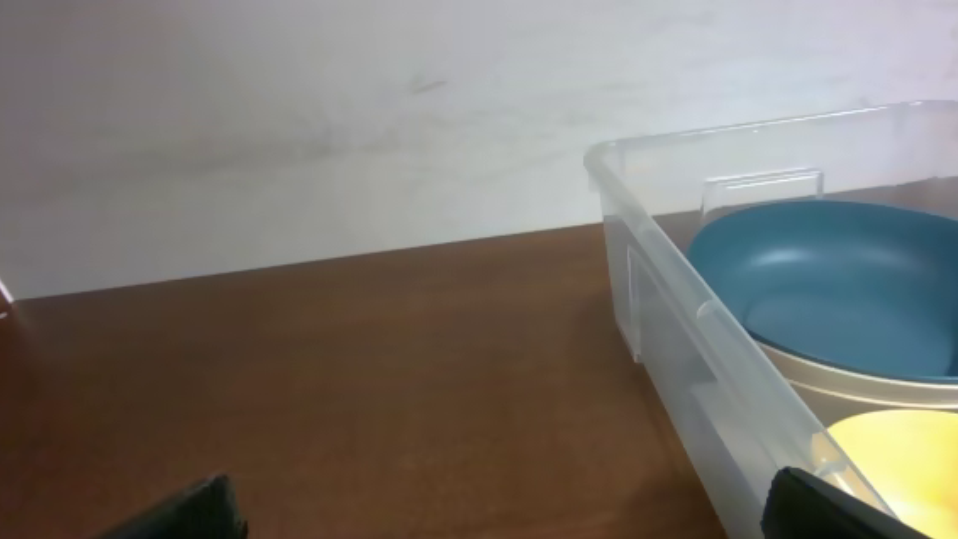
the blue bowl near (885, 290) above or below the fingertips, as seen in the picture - above
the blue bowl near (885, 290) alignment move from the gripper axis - 265 millimeters to the right and 86 millimeters down
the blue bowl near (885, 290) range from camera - 383 millimeters
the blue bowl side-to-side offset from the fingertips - 265 millimeters to the right
